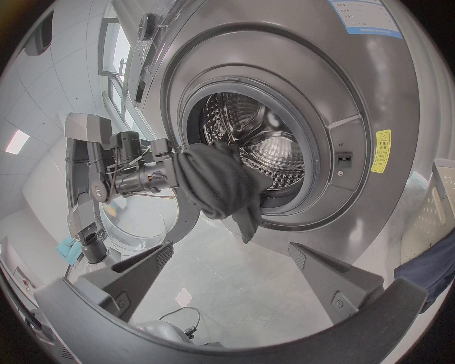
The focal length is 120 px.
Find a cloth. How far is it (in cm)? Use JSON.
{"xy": [214, 178], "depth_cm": 15.7}
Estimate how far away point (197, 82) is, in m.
0.170
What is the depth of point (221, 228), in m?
0.742
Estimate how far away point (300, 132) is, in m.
0.133
